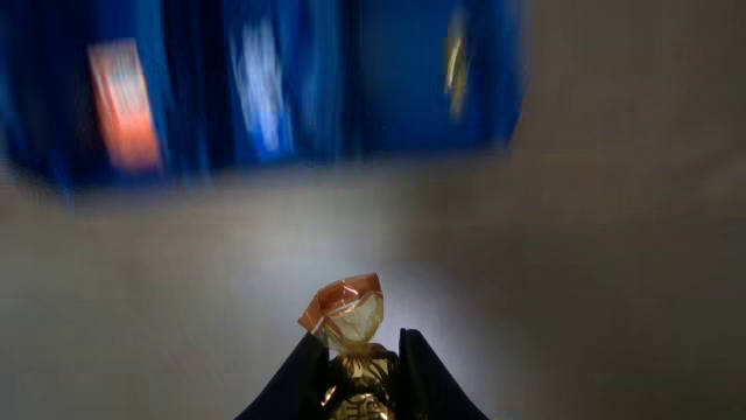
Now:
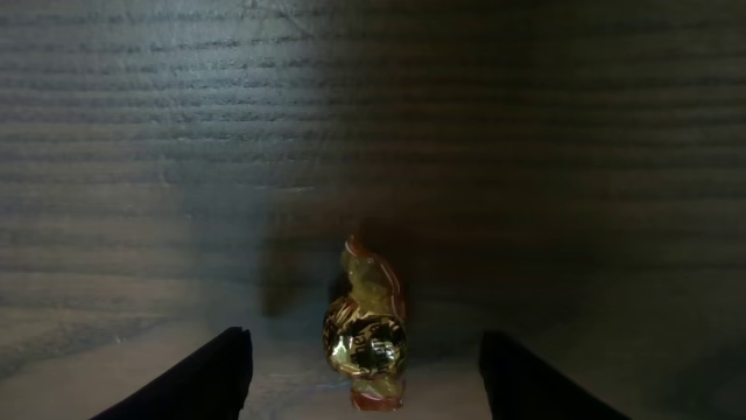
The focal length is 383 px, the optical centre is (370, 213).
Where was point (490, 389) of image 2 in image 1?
on the gripper
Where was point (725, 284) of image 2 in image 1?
out of view
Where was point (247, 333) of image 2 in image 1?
on the gripper
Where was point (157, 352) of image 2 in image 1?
out of view
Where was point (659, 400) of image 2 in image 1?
out of view
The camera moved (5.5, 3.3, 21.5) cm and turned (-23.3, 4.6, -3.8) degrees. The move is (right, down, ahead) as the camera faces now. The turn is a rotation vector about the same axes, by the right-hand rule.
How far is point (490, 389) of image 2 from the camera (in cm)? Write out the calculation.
In image 1: it moves with the camera, so can't triangulate
Depth: about 9.4 cm
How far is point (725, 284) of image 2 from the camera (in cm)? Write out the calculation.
In image 1: out of view, so can't triangulate
Depth: about 10.2 cm
